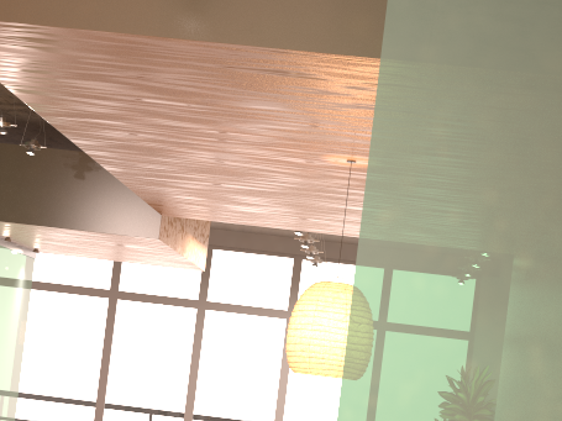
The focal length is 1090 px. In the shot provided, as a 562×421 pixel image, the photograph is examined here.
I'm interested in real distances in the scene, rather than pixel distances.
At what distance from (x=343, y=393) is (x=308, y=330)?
100 inches

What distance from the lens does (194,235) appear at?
9.37m

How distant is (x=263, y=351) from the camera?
39.9ft

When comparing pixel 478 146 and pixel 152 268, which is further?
pixel 152 268

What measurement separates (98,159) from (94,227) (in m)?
2.01

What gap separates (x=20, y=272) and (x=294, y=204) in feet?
13.1

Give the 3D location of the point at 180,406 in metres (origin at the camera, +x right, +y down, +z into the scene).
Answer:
(-1.13, 2.20, 12.13)

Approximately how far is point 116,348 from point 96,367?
31 centimetres

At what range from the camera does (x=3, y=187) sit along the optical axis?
811 cm

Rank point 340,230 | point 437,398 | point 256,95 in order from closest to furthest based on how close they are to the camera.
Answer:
1. point 437,398
2. point 256,95
3. point 340,230

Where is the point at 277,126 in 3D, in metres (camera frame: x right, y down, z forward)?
(-0.01, -0.35, 4.75)

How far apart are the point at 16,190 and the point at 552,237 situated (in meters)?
6.20

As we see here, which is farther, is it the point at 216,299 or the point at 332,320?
the point at 216,299

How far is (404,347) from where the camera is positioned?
7.99 ft

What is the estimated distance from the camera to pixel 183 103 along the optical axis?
4557 millimetres

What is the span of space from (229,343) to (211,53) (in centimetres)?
863

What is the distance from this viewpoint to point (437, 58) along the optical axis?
253 centimetres

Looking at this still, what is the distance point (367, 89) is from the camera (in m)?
4.01

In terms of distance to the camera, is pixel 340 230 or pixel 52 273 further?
pixel 52 273

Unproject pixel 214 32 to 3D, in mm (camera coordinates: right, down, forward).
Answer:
(-217, -572, 3692)

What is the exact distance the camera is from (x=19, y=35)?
3892 mm

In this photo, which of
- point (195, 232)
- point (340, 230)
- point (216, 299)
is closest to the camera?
point (340, 230)

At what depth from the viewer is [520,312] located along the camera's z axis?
243 centimetres
